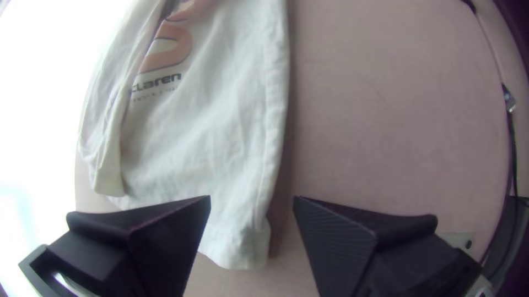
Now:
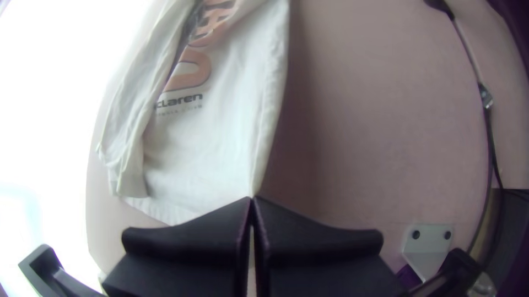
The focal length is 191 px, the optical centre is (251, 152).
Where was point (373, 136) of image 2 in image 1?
[412, 130]
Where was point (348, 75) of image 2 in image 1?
[383, 56]
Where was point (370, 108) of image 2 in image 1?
[408, 97]
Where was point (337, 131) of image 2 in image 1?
[374, 122]
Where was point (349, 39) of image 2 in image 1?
[380, 17]
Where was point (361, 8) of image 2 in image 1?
out of view
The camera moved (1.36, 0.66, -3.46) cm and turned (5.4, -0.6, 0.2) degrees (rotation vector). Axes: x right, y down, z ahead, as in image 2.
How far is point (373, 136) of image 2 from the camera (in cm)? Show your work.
In image 1: (412, 130)
Lens distortion: too large to triangulate
Depth ~ 12.9 cm
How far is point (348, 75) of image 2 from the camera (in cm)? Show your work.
In image 1: (383, 56)
Lens distortion: too large to triangulate
Depth ~ 14.4 cm
